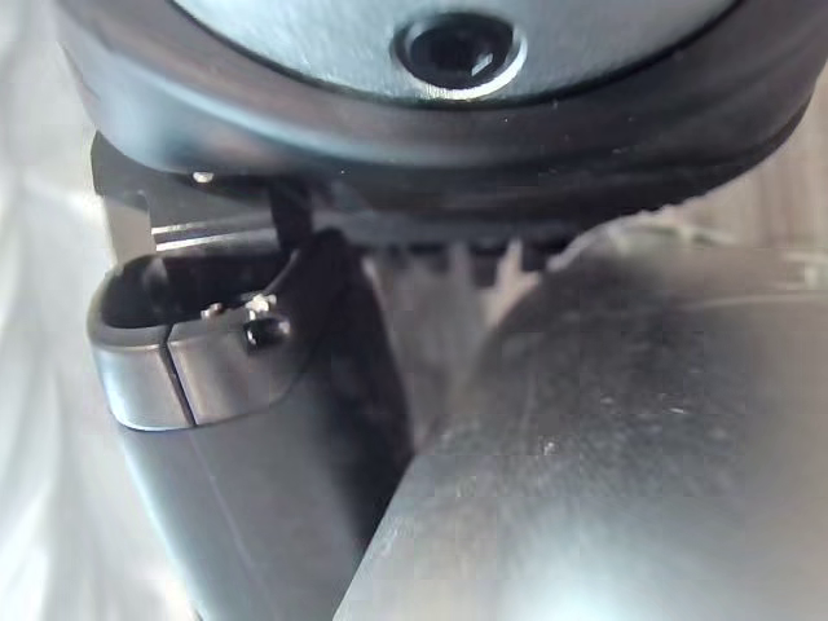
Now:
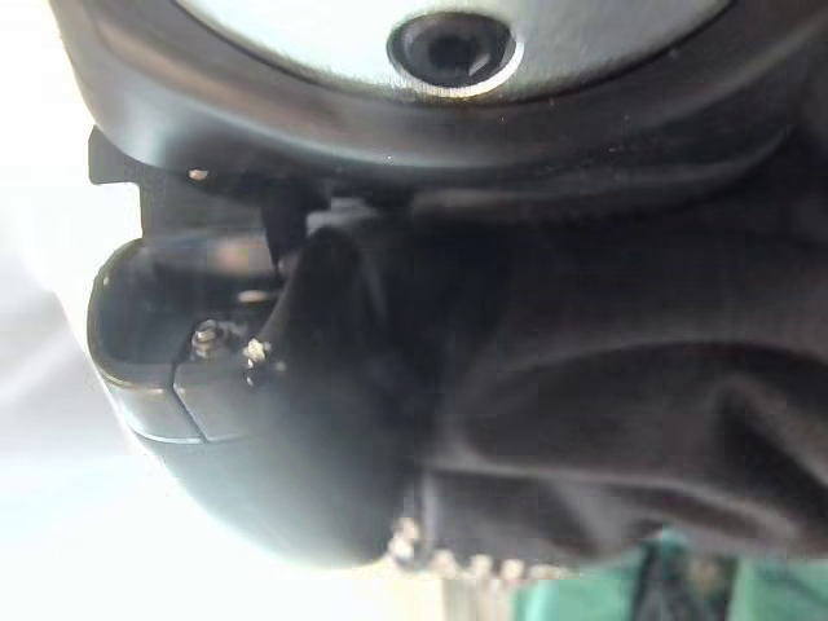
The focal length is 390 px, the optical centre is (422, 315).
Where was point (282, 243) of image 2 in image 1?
moved
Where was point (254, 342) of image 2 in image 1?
moved
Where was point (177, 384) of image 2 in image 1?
moved
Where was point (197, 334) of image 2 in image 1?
moved
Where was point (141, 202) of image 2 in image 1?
moved
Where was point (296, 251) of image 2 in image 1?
moved
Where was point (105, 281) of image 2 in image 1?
moved
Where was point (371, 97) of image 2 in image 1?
moved
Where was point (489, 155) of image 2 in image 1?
moved
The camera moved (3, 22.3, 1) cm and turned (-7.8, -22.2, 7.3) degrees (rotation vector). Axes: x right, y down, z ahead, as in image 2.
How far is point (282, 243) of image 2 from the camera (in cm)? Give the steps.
In image 1: it moved, so can't triangulate
Estimated depth ≈ 6.2 cm
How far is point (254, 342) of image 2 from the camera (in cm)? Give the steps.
In image 1: it moved, so can't triangulate
Estimated depth ≈ 5.7 cm
